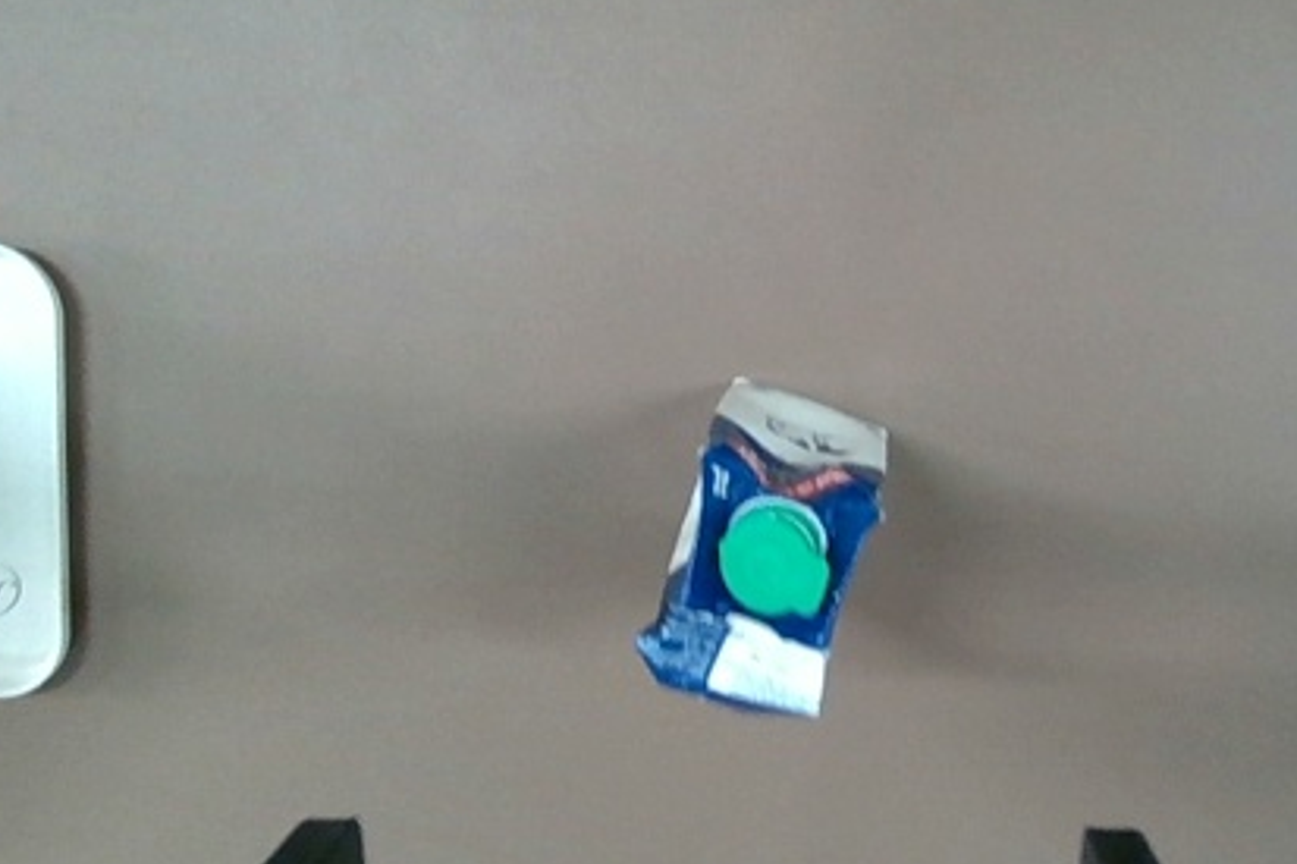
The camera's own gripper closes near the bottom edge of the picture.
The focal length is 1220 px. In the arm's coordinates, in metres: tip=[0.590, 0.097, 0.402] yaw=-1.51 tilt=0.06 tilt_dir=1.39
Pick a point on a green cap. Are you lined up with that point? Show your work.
Green cap: pixel (777, 545)
Spot straight below the gripper: (811, 545)
Error right in the image ≈ -0.010 m
Error up in the image ≈ 0.000 m
Image right, in the arm's axes = (cos(yaw), sin(yaw)) = (cos(-1.51), sin(-1.51)) = (0.061, -0.998)
Image up, in the arm's axes = (-sin(yaw), cos(yaw)) = (0.998, 0.061)
Move = error right × image right + error up × image up = -0.010 × (0.061, -0.998) + 0.000 × (0.998, 0.061) = (-0.001, 0.010) m
New position = tip + move = (0.590, 0.097) + (-0.001, 0.010) = (0.589, 0.107) m
Distance to move = √((-0.001)² + 0.010²) = 0.010 m
Lined up (within 0.02 m)? 0.010 < 0.02, so yes
